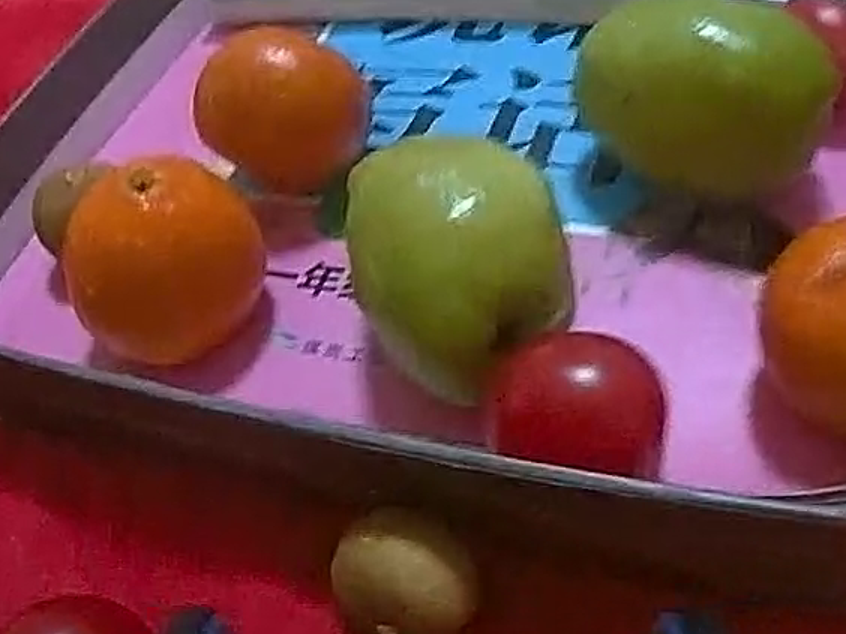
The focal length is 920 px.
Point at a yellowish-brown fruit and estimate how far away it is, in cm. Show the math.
Position in the image: (405, 576)
Edges: (330, 580), (479, 580)
Size in pixels = 479 - 330 = 149 px
Real size ≈ 2.3 cm
Distance = focal length * real size / size in pixels = 920 * 2.3 / 149 = 14.2 cm
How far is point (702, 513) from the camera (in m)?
0.12
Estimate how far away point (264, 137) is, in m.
0.19
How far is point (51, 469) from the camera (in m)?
0.18
